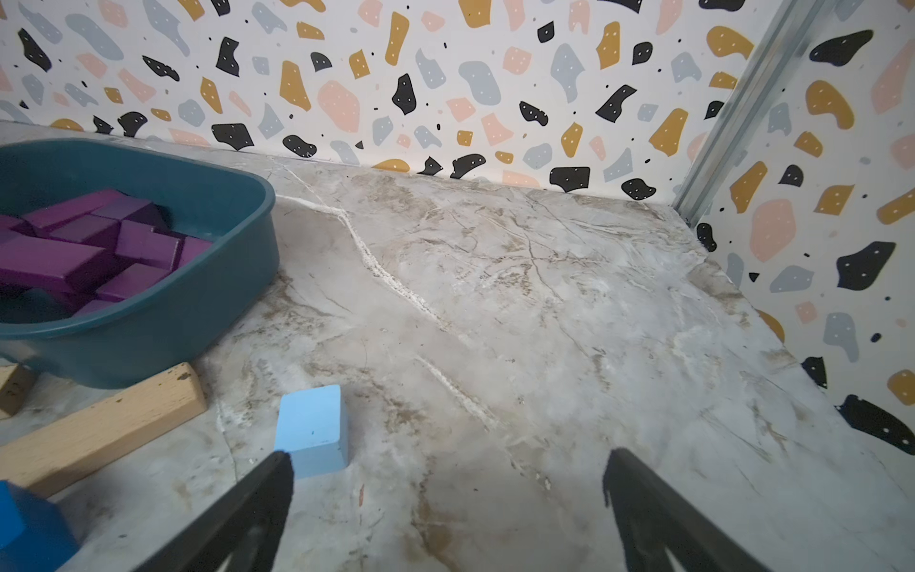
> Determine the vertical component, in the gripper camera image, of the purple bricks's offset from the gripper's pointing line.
Up 1.2 centimetres.
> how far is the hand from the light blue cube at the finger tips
9.0 centimetres.
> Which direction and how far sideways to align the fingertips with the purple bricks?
Left 23.7 centimetres.
